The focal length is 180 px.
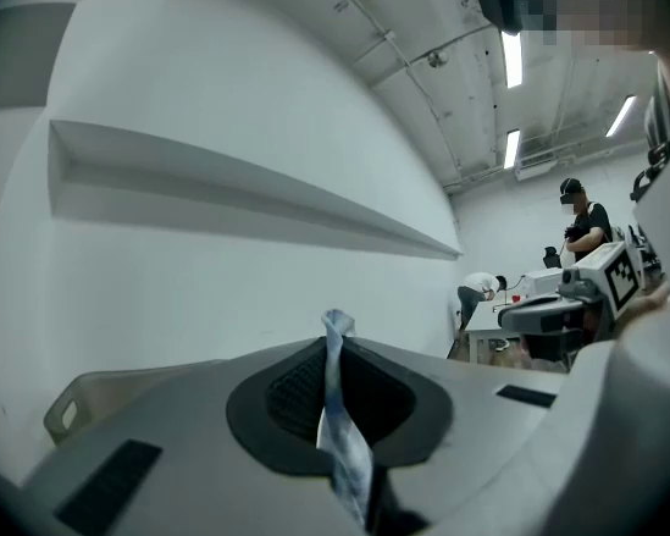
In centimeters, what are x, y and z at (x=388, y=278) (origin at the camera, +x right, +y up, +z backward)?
(33.5, -7.1, -113.4)

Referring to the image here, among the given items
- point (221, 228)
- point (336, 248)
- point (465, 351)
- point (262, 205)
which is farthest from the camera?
point (465, 351)

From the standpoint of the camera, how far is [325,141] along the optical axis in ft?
2.011

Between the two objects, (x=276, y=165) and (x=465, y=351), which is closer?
(x=276, y=165)

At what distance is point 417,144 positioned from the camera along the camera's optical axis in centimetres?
223.3

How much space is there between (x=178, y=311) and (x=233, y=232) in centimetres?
25.8

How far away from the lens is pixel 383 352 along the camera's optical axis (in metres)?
0.091

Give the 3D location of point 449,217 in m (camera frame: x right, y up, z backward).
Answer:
(2.149, 0.895, -3.052)

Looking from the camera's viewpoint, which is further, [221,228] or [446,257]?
[446,257]

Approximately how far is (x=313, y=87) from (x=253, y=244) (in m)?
0.802

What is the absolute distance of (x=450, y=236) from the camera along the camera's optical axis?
2.662 m

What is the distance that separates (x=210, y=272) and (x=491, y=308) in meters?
1.997

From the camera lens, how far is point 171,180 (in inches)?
13.78

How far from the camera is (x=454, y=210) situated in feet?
13.231

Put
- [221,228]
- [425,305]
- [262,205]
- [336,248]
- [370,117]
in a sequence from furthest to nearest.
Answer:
[425,305]
[370,117]
[336,248]
[262,205]
[221,228]

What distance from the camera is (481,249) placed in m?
3.650

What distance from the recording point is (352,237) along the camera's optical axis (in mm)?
910

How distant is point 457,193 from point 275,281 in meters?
5.089

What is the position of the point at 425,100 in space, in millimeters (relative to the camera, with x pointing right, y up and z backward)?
(1045, 1843, -1467)

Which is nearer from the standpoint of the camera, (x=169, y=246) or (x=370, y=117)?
(x=169, y=246)

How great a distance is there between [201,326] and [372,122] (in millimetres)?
1520

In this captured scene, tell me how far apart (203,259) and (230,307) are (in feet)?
0.473

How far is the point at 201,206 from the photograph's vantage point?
16.36 inches
